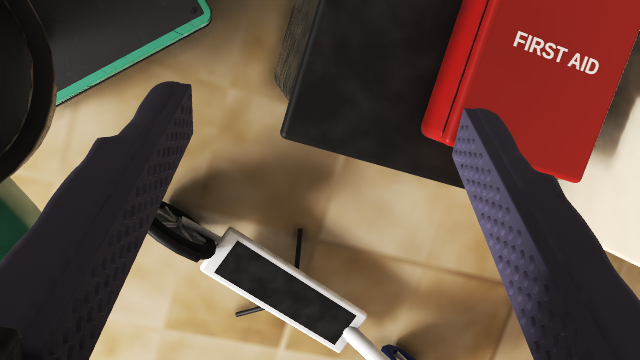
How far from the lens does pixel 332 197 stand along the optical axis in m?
1.330

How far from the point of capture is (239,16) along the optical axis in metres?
1.191

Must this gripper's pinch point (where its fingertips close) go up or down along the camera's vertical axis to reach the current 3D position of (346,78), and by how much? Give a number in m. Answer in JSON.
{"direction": "up", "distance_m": 0.111}

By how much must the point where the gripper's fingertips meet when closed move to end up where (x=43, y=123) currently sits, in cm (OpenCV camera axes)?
(-9.4, -0.1, 1.4)

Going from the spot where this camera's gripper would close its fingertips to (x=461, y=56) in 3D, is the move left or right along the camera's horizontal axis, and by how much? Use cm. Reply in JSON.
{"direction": "right", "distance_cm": 16.9}

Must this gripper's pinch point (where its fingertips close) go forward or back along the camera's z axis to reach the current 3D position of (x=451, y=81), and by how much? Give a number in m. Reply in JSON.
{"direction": "forward", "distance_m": 0.500}

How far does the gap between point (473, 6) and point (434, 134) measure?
16.1cm

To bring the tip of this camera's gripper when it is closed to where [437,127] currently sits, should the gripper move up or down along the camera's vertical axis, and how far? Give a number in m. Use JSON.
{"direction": "up", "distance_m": 0.047}

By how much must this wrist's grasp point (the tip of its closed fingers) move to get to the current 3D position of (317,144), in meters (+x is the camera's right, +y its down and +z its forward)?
(-0.005, -0.028, 0.537)

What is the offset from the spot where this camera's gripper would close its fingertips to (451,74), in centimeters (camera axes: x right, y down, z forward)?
(16.0, -11.2, 50.5)

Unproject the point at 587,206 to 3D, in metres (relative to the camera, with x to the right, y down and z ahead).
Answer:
(0.366, 0.036, 0.746)

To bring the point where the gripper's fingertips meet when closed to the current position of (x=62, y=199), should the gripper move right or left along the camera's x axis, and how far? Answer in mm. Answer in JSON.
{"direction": "left", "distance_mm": 52}

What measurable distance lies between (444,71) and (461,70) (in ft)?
0.150

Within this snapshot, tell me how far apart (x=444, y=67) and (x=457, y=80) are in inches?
1.97

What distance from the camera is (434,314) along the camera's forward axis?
4.805 feet

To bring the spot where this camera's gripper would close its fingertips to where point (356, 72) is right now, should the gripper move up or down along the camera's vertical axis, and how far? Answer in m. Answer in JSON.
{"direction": "up", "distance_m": 0.118}

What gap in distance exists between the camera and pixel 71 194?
0.107 meters

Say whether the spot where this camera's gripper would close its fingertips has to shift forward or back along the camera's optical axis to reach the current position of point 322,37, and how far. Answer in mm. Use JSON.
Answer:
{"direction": "forward", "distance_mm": 507}

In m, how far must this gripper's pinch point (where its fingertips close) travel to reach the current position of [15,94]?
0.098

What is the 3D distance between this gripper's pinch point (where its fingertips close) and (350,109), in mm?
541
